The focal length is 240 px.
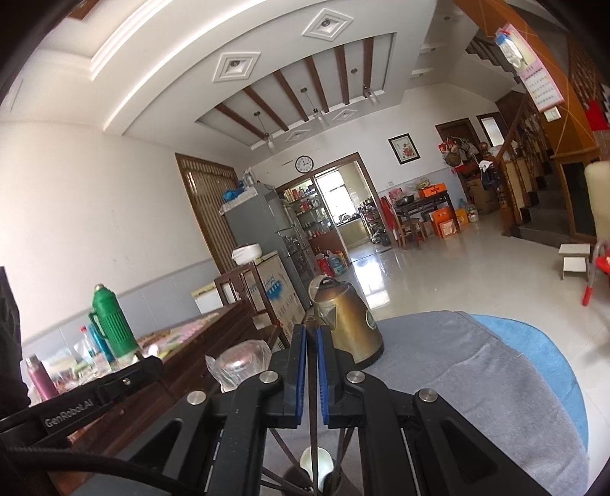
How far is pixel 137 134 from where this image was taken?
168.6cm

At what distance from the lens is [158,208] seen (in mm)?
1910

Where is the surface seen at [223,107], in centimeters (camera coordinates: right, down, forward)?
(-101.4, -192.1, 218.5)

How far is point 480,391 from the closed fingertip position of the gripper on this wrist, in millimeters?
379

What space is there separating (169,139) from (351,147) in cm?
329.4

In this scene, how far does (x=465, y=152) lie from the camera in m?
3.637

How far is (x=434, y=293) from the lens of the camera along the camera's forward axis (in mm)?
1944

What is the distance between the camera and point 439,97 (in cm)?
335.7

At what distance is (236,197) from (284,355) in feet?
10.357

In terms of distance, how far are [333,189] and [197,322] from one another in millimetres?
4329

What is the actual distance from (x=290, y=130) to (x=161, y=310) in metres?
3.474

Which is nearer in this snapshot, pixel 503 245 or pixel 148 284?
pixel 148 284

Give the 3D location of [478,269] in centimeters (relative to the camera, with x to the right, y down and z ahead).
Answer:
(168.4, 1.1, 188.9)

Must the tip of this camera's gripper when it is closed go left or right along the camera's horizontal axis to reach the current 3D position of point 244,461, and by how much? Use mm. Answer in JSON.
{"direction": "left", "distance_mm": 18}

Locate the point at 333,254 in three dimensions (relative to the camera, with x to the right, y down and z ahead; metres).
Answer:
(0.461, -0.269, 4.346)

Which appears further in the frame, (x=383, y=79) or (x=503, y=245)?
(x=383, y=79)

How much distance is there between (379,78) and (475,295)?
3.353m

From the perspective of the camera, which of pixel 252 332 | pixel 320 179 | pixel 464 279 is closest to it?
pixel 252 332

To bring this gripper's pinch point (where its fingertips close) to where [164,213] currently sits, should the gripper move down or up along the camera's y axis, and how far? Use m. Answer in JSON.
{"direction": "up", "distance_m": 0.589}

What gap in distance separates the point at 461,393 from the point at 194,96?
2.759 m

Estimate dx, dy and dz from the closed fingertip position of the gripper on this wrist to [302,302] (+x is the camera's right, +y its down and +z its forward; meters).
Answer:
(-0.072, 0.391, 2.813)

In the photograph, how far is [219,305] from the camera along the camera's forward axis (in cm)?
179.4

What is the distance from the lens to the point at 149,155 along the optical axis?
190.8cm

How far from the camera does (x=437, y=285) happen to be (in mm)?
2070

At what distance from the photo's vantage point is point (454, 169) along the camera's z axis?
3757 millimetres

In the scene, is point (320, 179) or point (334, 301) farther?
point (320, 179)

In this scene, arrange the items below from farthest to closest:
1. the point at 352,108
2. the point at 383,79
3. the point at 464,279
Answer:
the point at 352,108 → the point at 383,79 → the point at 464,279
